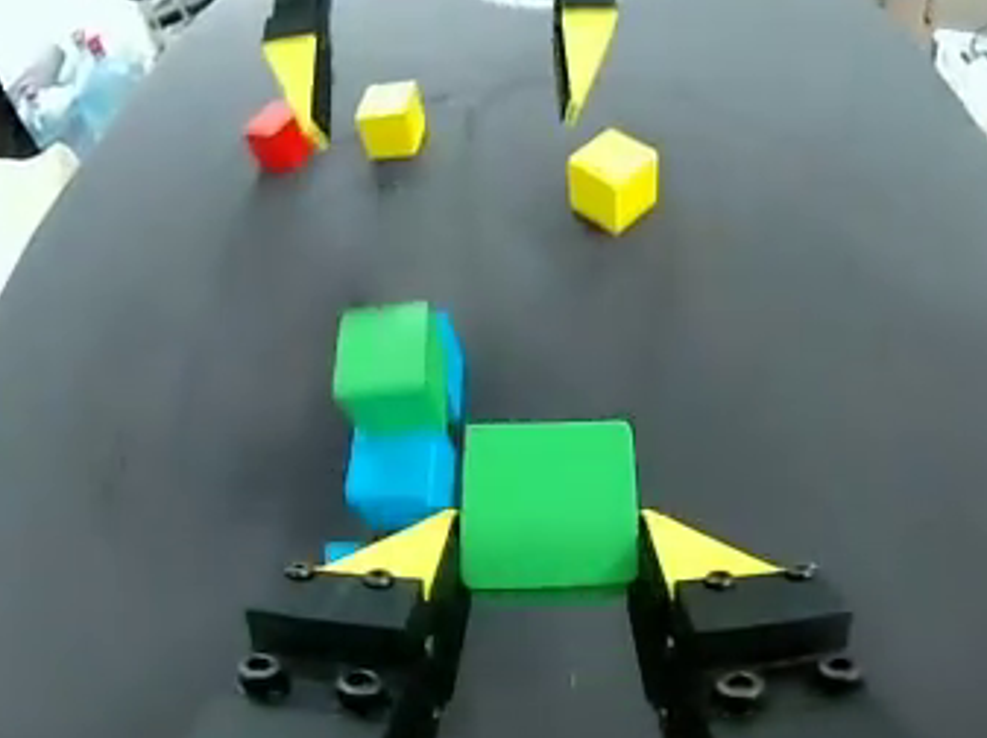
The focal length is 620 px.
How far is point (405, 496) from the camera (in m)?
0.187
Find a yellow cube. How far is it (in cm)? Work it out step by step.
Location: (613, 171)
Edges: (579, 213), (646, 147)
Span in pixels = √((646 - 579)² + (213 - 147)²) = 94 px
Actual span ≈ 4.5 cm
Distance from the camera = focal length × actual span / span in pixels = 620 × 4.5 / 94 = 29.7 cm
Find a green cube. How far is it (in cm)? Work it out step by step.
Location: (549, 490)
Edges: (461, 506), (637, 506)
Span in pixels = 637 - 461 = 176 px
Actual span ≈ 3.1 cm
Distance from the camera = focal length × actual span / span in pixels = 620 × 3.1 / 176 = 10.9 cm
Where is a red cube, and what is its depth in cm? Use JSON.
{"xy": [279, 147], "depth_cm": 34.0}
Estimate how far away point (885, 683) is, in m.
0.152
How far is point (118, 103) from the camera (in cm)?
157.3
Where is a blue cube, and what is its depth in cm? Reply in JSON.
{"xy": [396, 484], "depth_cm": 18.9}
